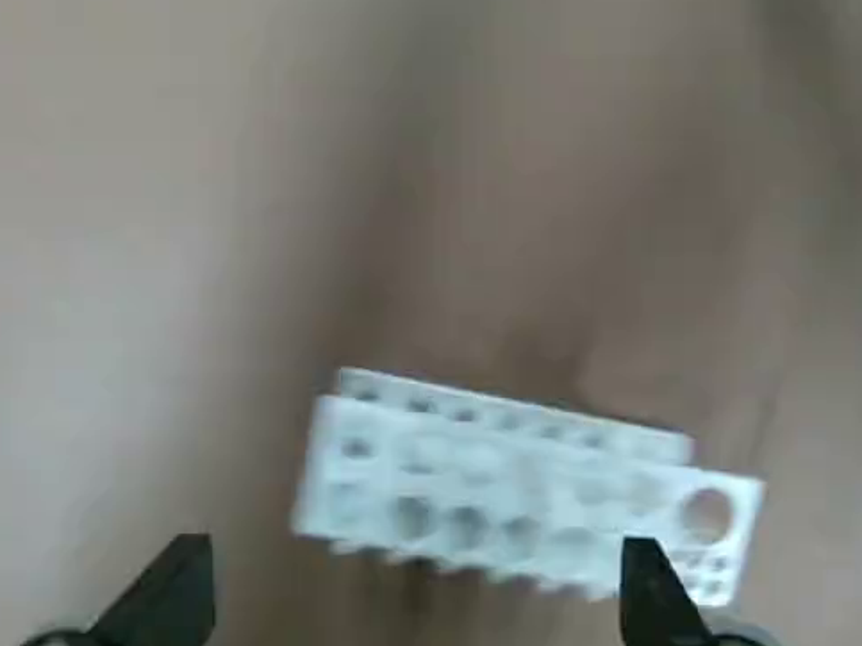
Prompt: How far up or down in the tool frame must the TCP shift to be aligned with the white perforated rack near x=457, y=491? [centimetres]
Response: 6 down

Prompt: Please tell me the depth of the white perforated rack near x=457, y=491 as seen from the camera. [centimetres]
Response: 34

